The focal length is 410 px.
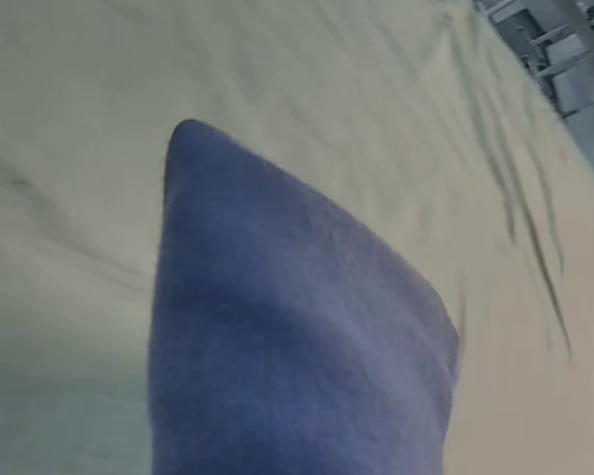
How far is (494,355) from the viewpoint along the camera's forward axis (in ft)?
1.158

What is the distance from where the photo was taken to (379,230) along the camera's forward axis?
31.1 centimetres

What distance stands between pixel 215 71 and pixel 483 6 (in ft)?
12.120

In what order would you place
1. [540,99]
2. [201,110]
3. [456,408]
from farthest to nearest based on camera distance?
[540,99] > [456,408] > [201,110]

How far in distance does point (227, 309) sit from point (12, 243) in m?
0.159

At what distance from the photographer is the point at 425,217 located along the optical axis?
358 millimetres

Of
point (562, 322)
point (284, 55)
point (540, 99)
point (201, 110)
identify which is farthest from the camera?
point (540, 99)

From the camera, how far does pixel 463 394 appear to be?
0.303 meters

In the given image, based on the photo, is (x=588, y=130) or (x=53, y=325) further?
(x=588, y=130)

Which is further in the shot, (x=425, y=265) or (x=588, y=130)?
(x=588, y=130)

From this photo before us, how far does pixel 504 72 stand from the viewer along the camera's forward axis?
0.758m

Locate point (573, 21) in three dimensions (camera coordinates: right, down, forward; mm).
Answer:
(1968, -1806, 2488)

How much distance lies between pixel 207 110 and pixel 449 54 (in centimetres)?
46.4

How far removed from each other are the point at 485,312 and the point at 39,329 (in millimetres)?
362

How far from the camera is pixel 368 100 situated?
0.375 meters

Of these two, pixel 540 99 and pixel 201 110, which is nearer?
pixel 201 110

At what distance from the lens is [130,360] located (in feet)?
0.578

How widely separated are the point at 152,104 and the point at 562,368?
54.5cm

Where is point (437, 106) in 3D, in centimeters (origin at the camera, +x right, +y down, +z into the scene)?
(15.9, -16.2, 46.5)

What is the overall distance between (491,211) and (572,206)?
1.442 feet

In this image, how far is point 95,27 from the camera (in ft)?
0.775

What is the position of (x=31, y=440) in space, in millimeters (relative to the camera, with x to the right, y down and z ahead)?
(-115, 76, 137)

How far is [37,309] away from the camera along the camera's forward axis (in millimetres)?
162
